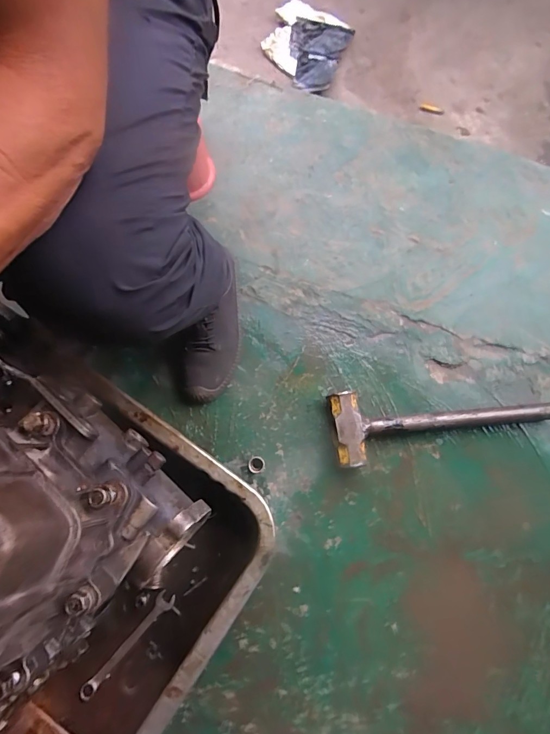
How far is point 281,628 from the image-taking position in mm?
556

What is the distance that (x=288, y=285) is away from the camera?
0.664m

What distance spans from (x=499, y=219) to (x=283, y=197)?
38.7 centimetres

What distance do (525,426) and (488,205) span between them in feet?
1.325

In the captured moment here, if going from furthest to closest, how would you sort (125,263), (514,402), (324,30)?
(324,30) > (514,402) > (125,263)

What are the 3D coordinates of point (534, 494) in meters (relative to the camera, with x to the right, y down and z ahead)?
(0.407, 0.200, 0.608)

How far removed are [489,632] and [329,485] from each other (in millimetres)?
306

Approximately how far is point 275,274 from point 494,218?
40.9cm

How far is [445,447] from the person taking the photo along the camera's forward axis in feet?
2.021

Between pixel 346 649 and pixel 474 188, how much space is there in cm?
81.3

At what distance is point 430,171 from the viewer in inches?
29.49

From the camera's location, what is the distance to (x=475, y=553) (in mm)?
582

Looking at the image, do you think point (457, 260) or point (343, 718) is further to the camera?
point (457, 260)

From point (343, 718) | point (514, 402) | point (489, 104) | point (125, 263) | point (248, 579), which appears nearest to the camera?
point (125, 263)

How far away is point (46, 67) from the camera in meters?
0.160

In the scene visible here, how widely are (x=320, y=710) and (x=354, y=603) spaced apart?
0.145 meters

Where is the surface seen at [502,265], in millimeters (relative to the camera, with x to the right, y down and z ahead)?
(382, -171, 653)

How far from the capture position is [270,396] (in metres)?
0.631

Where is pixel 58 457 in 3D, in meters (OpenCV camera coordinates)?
(-0.169, 0.071, 0.300)

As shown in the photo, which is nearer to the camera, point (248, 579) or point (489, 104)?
point (248, 579)

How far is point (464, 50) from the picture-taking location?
1049mm

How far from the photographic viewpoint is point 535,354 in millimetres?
642
